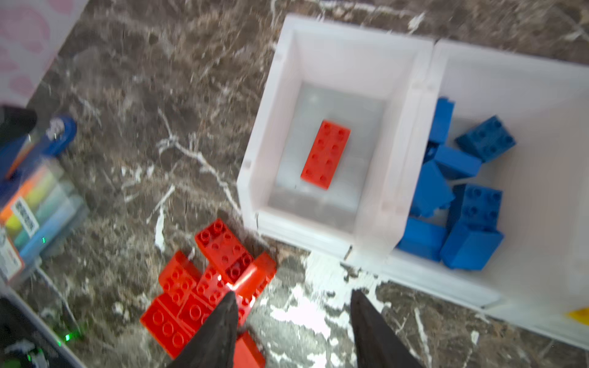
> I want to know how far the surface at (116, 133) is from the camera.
~27.9 centimetres.
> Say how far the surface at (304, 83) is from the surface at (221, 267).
~21.2 centimetres.
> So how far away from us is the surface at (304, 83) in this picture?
~24.6 centimetres.
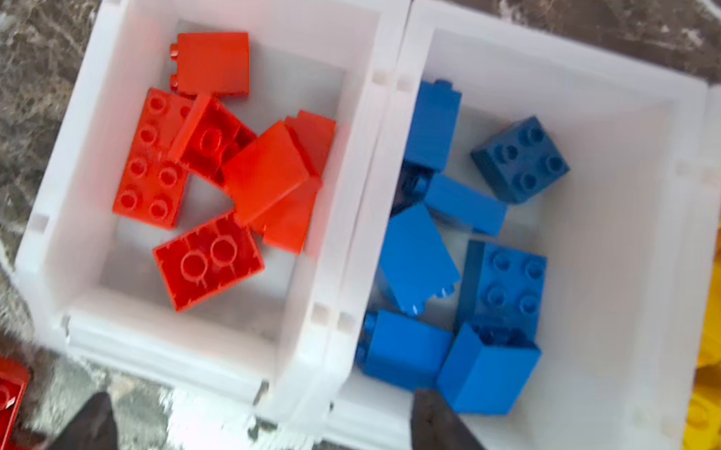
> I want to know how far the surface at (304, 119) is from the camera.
~22.4 centimetres.
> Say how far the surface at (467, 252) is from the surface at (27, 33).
~27.0 centimetres.
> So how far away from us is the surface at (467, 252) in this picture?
~27.1 centimetres.
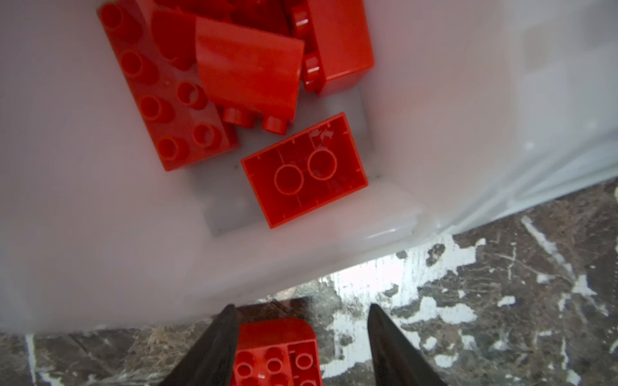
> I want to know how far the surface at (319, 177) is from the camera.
~9.4 centimetres.
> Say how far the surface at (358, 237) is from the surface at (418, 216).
~2.2 centimetres.
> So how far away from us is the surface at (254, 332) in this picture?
~12.5 centimetres.
